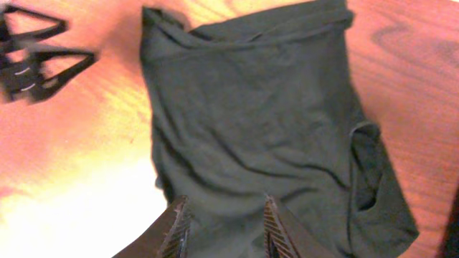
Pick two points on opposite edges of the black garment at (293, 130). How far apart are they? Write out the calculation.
True size ~ 32.3 cm
Endpoints: (153, 137), (378, 127)
Size in pixels = sqrt((378 - 153)**2 + (137 - 127)**2) = 225 px
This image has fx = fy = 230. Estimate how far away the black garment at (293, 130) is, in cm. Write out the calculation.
Distance = focal length * true size / size in pixels = 230 * 32.3 / 225 = 33.0 cm
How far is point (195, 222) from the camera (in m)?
0.33
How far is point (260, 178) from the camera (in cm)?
33.3
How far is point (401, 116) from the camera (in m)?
0.32
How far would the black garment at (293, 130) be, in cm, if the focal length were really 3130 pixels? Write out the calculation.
Distance = focal length * true size / size in pixels = 3130 * 32.3 / 225 = 449.3 cm
